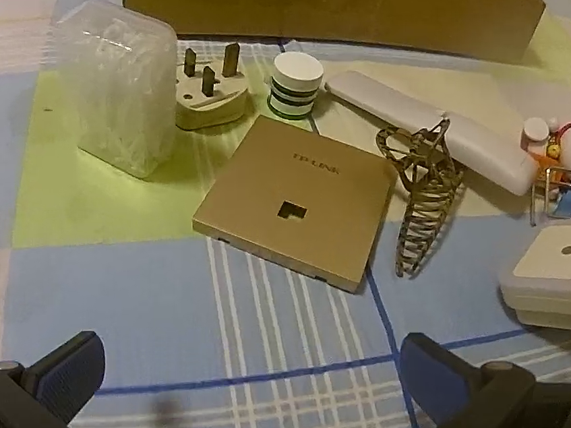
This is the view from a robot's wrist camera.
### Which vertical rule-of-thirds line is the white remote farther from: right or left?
Left

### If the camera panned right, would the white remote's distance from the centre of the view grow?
No

